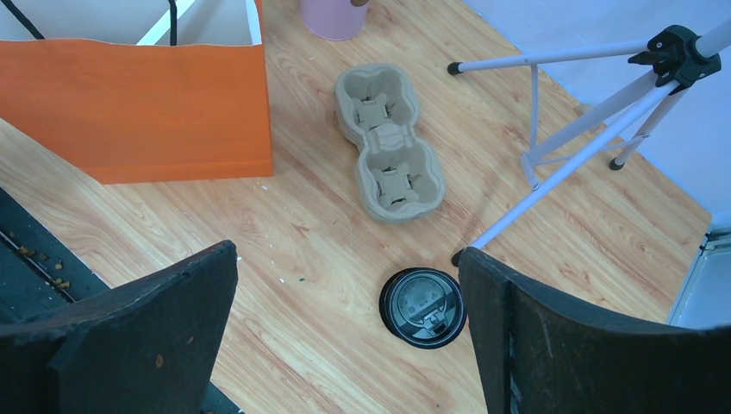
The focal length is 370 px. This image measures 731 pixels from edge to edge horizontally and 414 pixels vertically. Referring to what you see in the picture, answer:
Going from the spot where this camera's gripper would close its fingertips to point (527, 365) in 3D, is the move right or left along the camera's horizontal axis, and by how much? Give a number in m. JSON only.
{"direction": "right", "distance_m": 0.044}

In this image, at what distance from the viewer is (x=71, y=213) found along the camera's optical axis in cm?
44.4

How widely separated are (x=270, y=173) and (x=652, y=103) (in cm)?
42.7

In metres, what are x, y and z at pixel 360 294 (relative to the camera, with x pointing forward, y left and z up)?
(0.487, 0.001, -0.118)

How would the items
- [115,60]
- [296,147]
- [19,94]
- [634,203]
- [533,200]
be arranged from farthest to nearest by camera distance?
[634,203], [296,147], [533,200], [19,94], [115,60]

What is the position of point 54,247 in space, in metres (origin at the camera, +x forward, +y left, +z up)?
(0.440, 0.369, -0.051)

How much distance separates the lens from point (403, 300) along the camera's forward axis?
1.438 ft

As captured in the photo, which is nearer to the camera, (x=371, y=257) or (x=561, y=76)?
(x=371, y=257)

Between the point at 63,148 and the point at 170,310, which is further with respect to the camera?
the point at 63,148

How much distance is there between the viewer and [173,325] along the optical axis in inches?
3.91

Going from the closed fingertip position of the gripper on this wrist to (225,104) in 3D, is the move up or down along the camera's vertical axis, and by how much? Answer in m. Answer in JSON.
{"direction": "up", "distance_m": 0.103}

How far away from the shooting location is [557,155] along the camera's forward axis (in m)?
0.611

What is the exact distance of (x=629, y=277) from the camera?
578 millimetres

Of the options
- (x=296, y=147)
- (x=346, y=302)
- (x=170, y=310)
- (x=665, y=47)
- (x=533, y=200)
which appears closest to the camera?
(x=170, y=310)

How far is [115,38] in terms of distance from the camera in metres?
0.361

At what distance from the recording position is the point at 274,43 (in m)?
0.563

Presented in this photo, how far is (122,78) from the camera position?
0.265m

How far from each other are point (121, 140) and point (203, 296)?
0.309 metres

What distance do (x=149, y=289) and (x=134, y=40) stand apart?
0.374 m

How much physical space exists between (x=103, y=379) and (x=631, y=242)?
0.717m

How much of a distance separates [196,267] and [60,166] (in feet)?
1.560

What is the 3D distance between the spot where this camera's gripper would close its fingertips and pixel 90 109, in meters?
0.276

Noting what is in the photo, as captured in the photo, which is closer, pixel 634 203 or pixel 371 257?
pixel 371 257

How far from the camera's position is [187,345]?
10.7cm

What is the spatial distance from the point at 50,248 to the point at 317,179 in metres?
0.334

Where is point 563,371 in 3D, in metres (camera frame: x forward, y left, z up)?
(0.069, -0.038, -0.031)

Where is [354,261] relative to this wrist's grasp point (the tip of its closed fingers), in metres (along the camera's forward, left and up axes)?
(0.348, 0.004, -0.058)
